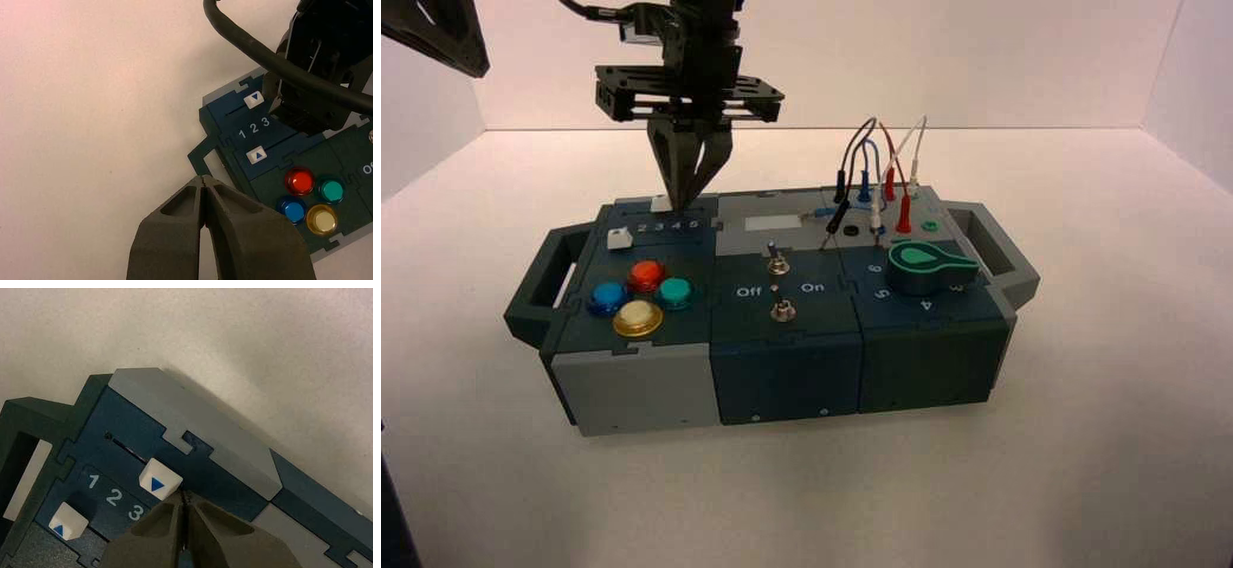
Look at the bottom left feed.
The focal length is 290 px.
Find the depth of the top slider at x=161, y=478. 14.0 cm
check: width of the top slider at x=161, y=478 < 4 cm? yes
